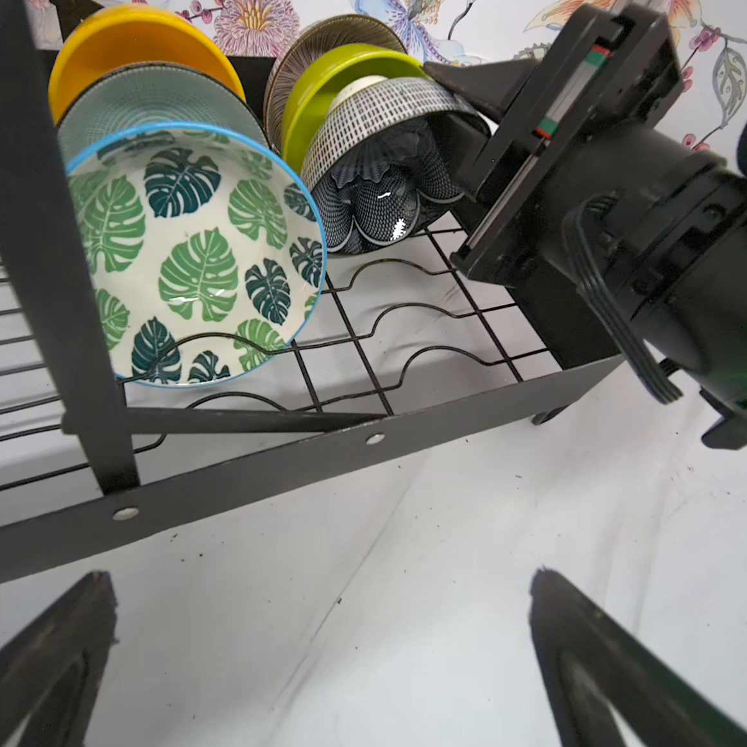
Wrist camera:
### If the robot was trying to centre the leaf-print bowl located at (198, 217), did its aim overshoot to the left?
No.

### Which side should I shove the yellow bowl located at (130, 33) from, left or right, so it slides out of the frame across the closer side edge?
Right.

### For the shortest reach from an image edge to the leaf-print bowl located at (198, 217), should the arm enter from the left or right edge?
Left.

